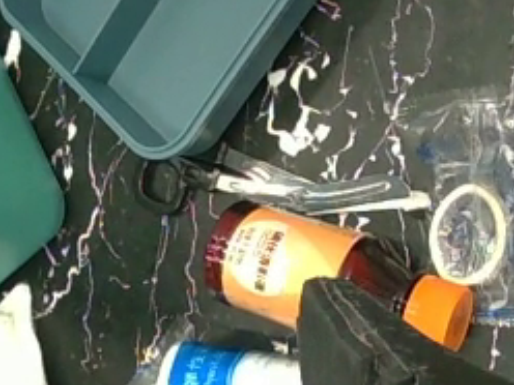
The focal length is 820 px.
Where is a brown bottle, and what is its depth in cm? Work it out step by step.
Location: (264, 253)
Opposite edges: (206, 248), (471, 317)
Size in pixels = √((471 - 206)² + (317 - 248)²) = 274 px
Actual size ≈ 10.3 cm
Distance from the camera = focal length × actual size / size in pixels = 820 × 10.3 / 274 = 30.8 cm
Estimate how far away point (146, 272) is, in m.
0.402
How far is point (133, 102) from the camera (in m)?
0.401
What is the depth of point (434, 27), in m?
0.322
